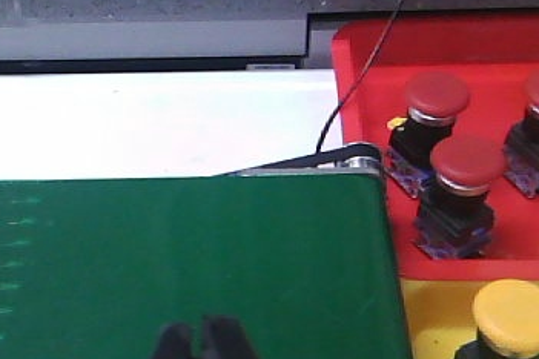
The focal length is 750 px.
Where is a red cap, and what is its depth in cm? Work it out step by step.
Pixel: (436, 92)
Endpoints: (406, 94), (469, 94)
Size in pixels = 469 − 406 = 63 px
Physical size ≈ 3.6 cm
Distance = focal length × physical size ÷ size in pixels = 750 × 3.6 ÷ 63 = 42.9 cm
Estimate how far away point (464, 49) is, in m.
0.571
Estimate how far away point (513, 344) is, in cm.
32.0
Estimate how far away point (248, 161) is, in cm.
52.6
